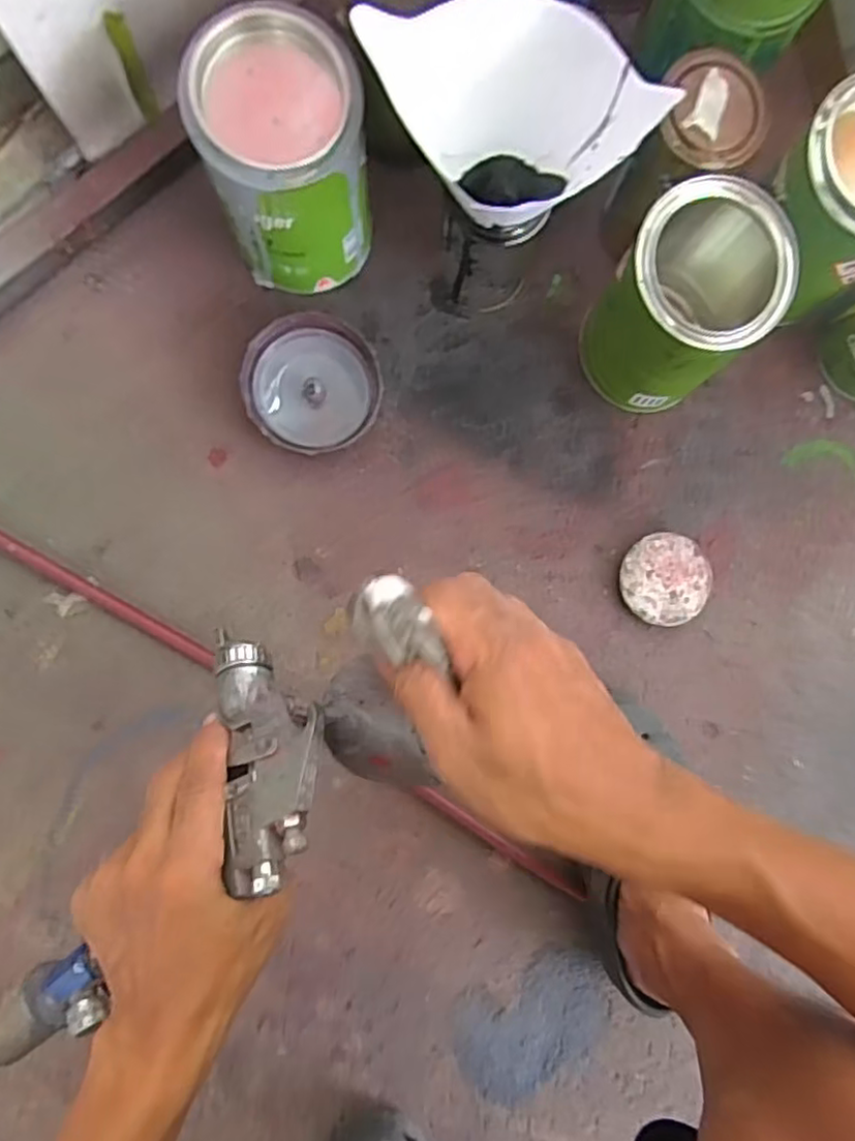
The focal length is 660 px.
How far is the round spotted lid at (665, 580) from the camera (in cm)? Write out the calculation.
Edge pixels: (665, 531), (665, 628)
Real size: about 8.2 cm
Size in pixels = 628 - 531 = 97 px
Distance from the camera = focal length * real size / size in pixels = 660 * 8.2 / 97 = 55.8 cm
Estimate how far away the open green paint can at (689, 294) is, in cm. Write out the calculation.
Edge pixels: (760, 187), (626, 412)
Real size: about 19.6 cm
Size in pixels = sqrt((760 - 626)^2 + (412 - 187)^2) = 262 px
Distance from the camera = focal length * real size / size in pixels = 660 * 19.6 / 262 = 49.4 cm
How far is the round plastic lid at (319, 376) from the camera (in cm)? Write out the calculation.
Edge pixels: (239, 382), (381, 382)
Real size: about 11.4 cm
Size in pixels = 381 - 239 = 142 px
Distance from the camera = focal length * real size / size in pixels = 660 * 11.4 / 142 = 53.0 cm
